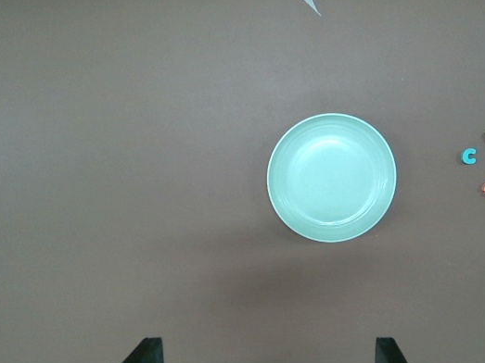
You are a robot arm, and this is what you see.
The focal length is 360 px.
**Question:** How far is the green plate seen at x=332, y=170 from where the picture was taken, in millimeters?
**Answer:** 563 mm

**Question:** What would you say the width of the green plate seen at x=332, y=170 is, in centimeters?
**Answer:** 19.6 cm

